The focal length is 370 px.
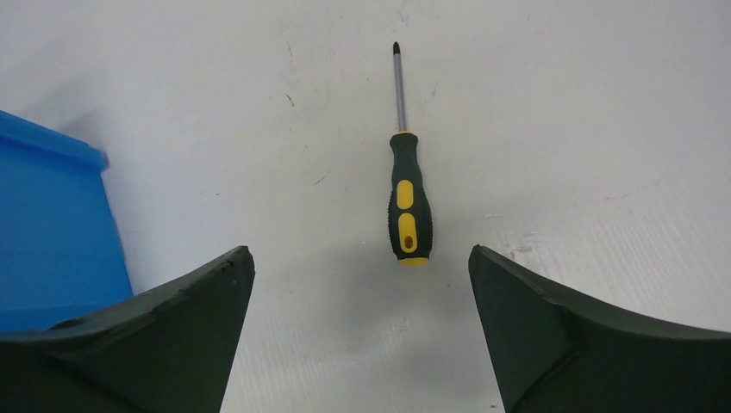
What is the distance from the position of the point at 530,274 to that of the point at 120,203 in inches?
12.36

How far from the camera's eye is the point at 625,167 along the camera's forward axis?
0.214 metres

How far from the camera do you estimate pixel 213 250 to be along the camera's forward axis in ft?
0.890

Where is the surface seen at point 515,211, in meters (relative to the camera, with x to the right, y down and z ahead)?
(0.091, 0.001, 0.224)

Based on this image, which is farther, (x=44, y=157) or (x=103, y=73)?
(x=103, y=73)

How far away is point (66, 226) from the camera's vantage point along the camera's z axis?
0.251m

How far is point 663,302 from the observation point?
0.197 m

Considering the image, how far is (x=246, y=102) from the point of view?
0.288m

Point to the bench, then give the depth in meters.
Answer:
(586, 129), 0.223 meters

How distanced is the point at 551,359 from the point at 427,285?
144mm

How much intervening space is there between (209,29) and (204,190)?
5.56 inches

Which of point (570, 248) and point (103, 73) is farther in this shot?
point (103, 73)

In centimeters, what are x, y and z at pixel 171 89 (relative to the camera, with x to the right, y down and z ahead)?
(-16.3, -10.1, 31.0)

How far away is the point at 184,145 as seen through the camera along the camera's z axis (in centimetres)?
29.5

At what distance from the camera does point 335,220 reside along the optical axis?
0.252m

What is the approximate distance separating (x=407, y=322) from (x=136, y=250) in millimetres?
216

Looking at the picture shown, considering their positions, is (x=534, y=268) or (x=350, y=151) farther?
(x=350, y=151)

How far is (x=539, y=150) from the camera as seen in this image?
227 millimetres
